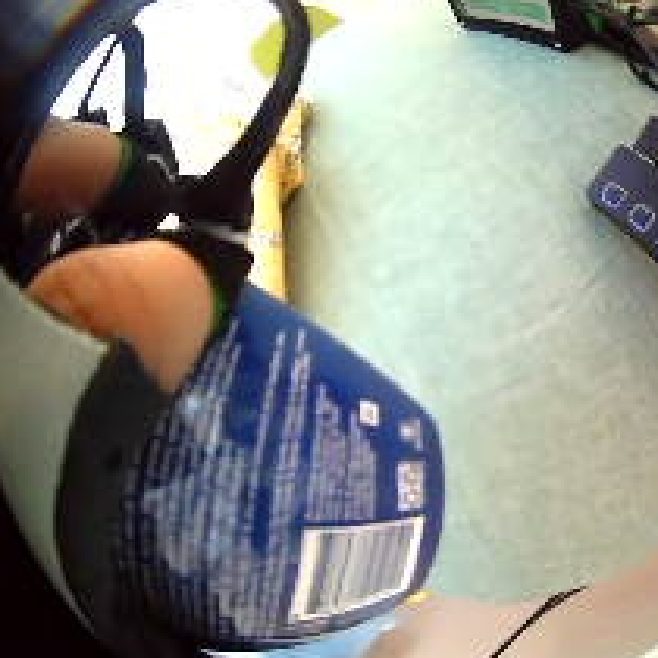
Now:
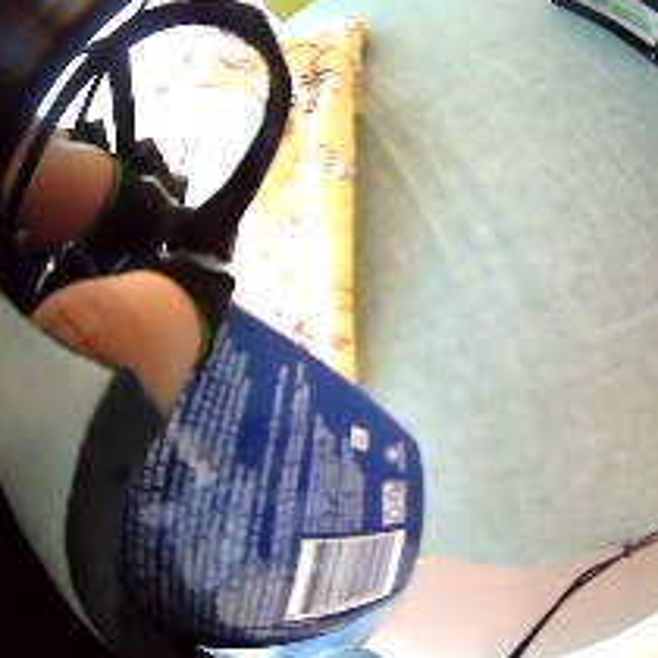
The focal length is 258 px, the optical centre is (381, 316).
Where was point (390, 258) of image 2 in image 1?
[318, 304]
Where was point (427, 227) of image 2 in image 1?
[342, 274]
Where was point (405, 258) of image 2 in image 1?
[328, 303]
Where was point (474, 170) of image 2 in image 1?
[375, 219]
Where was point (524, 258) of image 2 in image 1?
[414, 288]
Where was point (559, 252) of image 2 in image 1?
[445, 276]
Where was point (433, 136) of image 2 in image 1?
[348, 195]
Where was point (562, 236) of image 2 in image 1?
[447, 261]
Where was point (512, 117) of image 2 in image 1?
[407, 162]
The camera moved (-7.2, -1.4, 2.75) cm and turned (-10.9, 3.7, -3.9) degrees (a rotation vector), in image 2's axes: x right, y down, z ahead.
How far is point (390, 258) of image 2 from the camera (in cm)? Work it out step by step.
In image 1: (318, 304)
Lens distortion: small
Without the rotation = (318, 304) rotated by (10.9, -3.7, 3.9) degrees = (301, 248)
Disparity in x = 301 - 390 = -89 px
Pixels from centre = 301 - 381 = -80 px
Depth = (focal length * move right - pixels from centre * move ahead) / disparity = (258 * (-7.2) - (-80) * 2.75) / (-89) = (-1857.6 - (-220)) / (-89) = -1637.6 / (-89) = 18.4 cm
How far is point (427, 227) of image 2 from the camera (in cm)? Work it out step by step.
In image 1: (342, 274)
Lens distortion: small
Without the rotation = (342, 274) rotated by (10.9, -3.7, 3.9) degrees = (327, 217)
Disparity in x = 327 - 427 = -100 px
Pixels from centre = 327 - 381 = -54 px
Depth = (focal length * move right - pixels from centre * move ahead) / disparity = (258 * (-7.2) - (-54) * 2.75) / (-100) = (-1857.6 - (-148.5)) / (-100) = -1709.1 / (-100) = 17.1 cm
